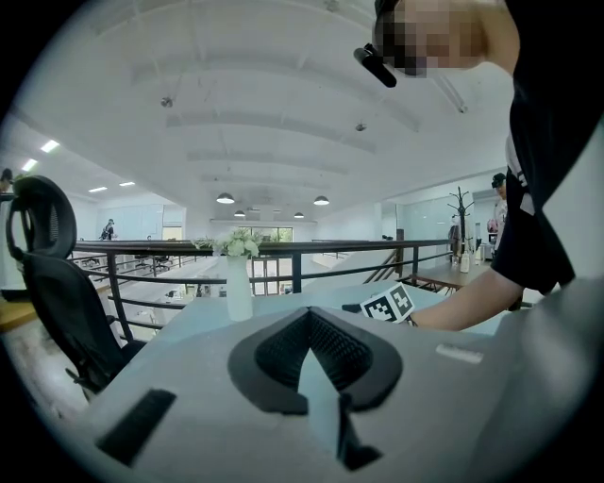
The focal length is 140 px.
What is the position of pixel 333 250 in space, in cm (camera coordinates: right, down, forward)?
(20.1, 9.6, 102.9)

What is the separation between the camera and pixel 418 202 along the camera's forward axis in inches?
173.46

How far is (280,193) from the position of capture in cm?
640.4

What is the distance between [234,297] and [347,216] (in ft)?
18.501

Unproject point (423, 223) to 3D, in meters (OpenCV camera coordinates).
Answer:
(4.232, -0.519, 4.275)

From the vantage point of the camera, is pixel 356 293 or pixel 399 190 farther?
pixel 399 190

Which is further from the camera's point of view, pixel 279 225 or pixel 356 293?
pixel 279 225

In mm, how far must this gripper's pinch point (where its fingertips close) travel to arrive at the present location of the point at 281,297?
643

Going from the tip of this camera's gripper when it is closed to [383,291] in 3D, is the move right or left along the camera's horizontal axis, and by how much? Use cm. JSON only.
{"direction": "right", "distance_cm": 44.4}

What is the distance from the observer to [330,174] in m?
5.333

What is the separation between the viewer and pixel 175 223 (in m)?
4.402

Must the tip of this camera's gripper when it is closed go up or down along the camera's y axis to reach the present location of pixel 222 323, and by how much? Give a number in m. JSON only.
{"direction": "down", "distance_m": 0.251}

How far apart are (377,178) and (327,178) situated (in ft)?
7.308

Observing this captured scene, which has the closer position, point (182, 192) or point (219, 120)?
point (219, 120)

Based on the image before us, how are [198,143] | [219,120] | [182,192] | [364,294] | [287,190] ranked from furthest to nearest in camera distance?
[287,190] → [182,192] → [198,143] → [219,120] → [364,294]

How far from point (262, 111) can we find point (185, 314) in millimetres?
3769

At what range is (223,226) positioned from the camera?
6.569 metres

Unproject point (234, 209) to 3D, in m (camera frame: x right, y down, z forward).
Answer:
(-3.571, -1.373, 6.547)

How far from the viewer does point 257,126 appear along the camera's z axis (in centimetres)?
286.1

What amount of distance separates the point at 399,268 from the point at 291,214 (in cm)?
513.1

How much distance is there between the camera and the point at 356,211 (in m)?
5.129

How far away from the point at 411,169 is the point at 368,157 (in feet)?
5.512

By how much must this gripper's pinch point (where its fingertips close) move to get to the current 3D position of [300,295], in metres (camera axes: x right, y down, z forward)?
(-0.038, 0.257, 0.609)

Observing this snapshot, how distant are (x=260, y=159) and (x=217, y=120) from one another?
1.847 m

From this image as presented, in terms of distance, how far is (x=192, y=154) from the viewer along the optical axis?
330.9 centimetres

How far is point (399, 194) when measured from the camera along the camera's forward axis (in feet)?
11.008

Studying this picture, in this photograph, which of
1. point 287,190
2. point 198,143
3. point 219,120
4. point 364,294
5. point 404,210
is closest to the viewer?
point 364,294
